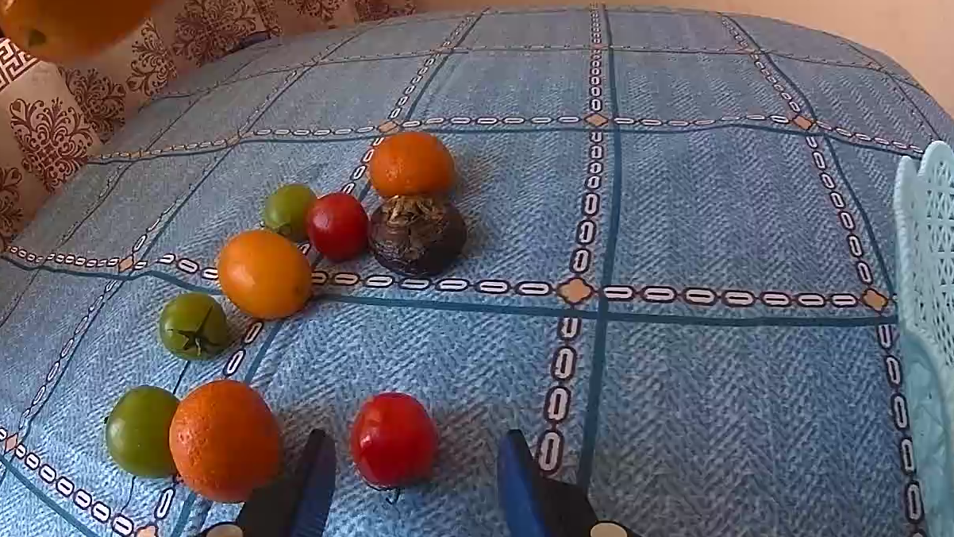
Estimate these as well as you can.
Prompt: Ignoring the half of the frame that the orange fruit @ column 225, row 438 is missing from, which half remains to look at, left or right?
Response: left

Prompt: To set a block down between the dark brown fruit @ column 415, row 233 and the orange fruit @ column 225, row 438 in the image, which side of the orange fruit @ column 225, row 438 should it go on, right or left?
Response: right

